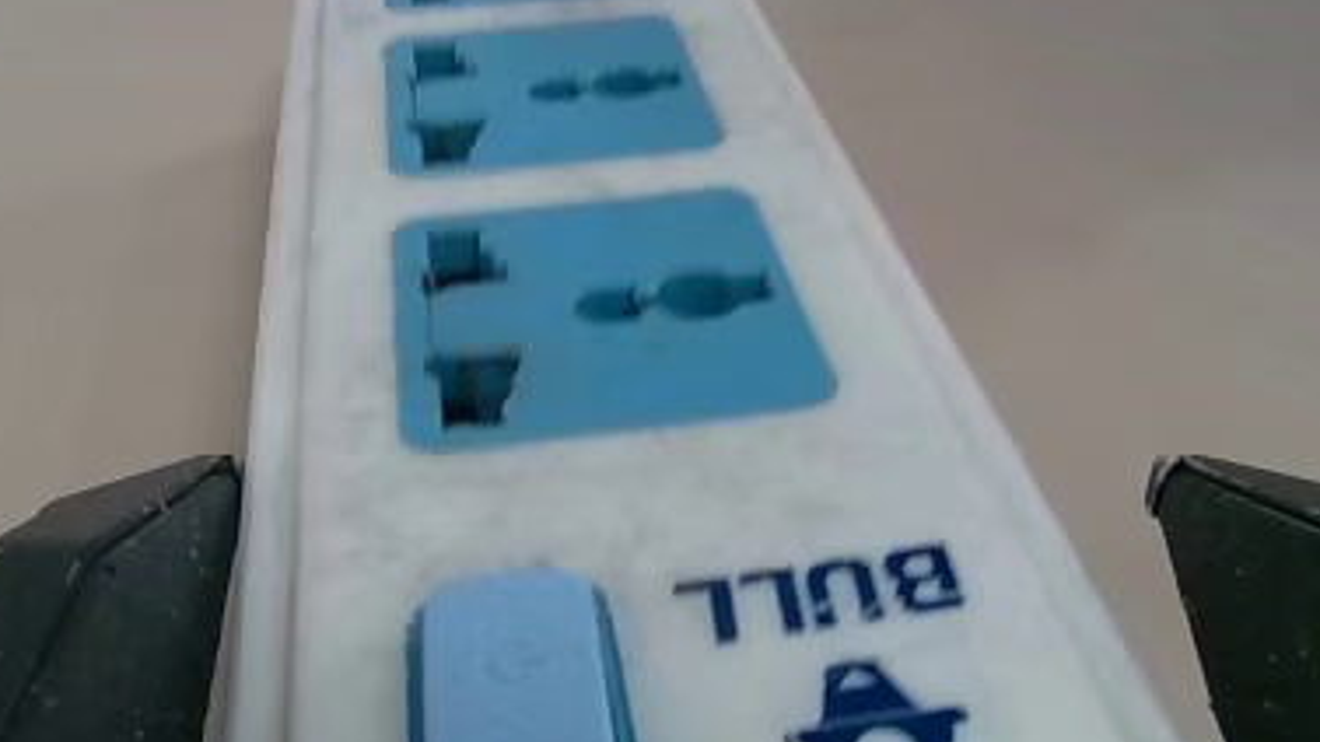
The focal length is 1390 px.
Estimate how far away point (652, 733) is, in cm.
8.3
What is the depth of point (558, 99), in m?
0.15
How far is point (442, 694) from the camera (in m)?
0.08
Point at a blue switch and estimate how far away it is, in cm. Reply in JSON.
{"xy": [519, 729], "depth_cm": 7.9}
